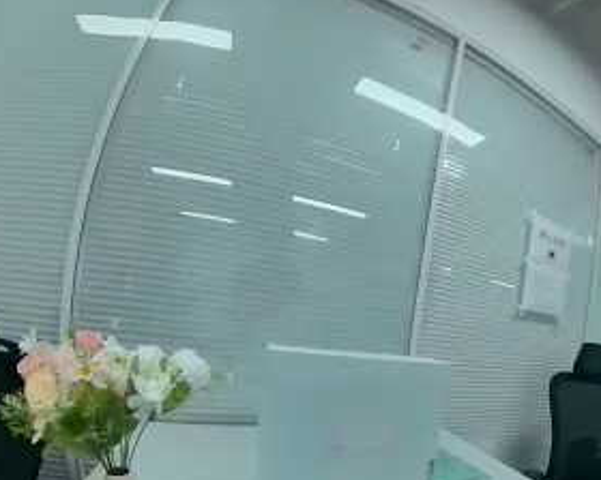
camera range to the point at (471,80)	54.9 in
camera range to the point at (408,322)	45.0 in
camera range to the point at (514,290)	49.1 in
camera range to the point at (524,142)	55.2 in
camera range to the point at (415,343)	43.8 in
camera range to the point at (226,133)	46.0 in
